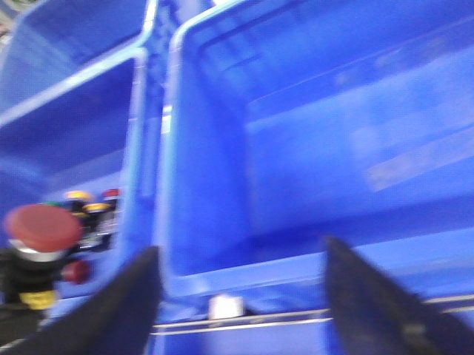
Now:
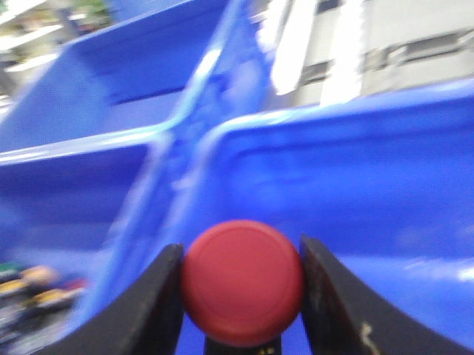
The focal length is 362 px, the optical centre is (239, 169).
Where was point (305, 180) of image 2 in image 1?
[256, 53]
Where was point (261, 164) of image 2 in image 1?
[221, 50]
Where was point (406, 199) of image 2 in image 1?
[330, 45]
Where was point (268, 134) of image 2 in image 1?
[219, 21]
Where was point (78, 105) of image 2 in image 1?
[51, 70]
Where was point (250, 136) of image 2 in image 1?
[207, 27]
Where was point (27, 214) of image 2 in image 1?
[45, 167]
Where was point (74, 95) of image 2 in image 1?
[45, 61]
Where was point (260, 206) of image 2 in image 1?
[230, 88]
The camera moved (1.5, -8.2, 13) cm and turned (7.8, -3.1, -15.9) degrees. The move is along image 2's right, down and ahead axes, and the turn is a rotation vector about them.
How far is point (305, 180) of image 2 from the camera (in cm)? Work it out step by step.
In image 1: (256, 53)
Lens distortion: small
With the camera's turn undone = (256, 53) rotated by (-7.8, 3.1, 15.9) degrees = (298, 116)
Shift in y = 116 − 180 = -64 px
Pixels from centre = 116 − 169 = -53 px
Depth = (focal length × move down − pixels from centre × move ahead) ÷ shift = (362 × (-8.2) − (-53) × 13) ÷ (-64) = (-2968.4 − (-689)) ÷ (-64) = -2279.4 ÷ (-64) = 35.6 cm
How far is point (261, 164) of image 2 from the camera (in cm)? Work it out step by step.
In image 1: (221, 50)
Lens distortion: small
With the camera's turn undone = (221, 50) rotated by (-7.8, 3.1, 15.9) degrees = (266, 104)
Shift in y = 104 − 164 = -60 px
Pixels from centre = 104 − 169 = -65 px
Depth = (focal length × move down − pixels from centre × move ahead) ÷ shift = (362 × (-8.2) − (-65) × 13) ÷ (-60) = (-2968.4 − (-845)) ÷ (-60) = -2123.4 ÷ (-60) = 35.4 cm
